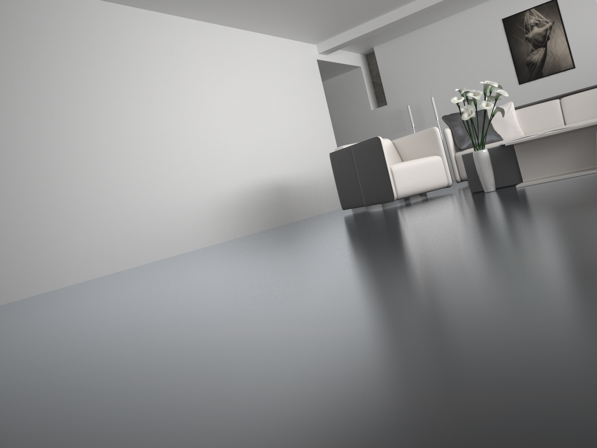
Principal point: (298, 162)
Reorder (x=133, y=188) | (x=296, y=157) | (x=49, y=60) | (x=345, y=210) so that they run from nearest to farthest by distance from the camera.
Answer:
(x=49, y=60) → (x=133, y=188) → (x=345, y=210) → (x=296, y=157)

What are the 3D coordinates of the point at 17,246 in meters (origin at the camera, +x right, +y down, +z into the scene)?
(-2.06, 0.62, 3.76)

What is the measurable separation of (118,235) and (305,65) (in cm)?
401

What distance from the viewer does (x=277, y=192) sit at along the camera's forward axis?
6296mm

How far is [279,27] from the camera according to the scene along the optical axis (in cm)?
669

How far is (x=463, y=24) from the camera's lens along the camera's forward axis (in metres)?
7.84

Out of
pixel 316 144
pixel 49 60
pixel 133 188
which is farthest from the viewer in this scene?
pixel 316 144

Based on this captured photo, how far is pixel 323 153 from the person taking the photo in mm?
7318

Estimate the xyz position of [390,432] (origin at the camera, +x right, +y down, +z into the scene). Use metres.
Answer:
(0.09, 0.27, 0.52)

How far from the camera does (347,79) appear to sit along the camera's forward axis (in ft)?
29.8

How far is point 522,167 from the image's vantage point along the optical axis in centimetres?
376

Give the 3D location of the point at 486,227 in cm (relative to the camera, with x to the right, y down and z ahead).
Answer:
(69, 24, 188)

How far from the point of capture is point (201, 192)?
17.4ft

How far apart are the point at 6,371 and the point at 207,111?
4.51m

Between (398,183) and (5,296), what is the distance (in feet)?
10.6

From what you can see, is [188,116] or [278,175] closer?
[188,116]

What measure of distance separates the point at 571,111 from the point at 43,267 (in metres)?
5.25

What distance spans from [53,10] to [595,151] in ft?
14.5

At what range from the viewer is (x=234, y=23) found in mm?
6191

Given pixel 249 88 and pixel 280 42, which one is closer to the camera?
pixel 249 88

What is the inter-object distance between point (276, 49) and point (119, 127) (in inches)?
114

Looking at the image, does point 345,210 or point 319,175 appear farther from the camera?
point 319,175

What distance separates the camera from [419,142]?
5.22m
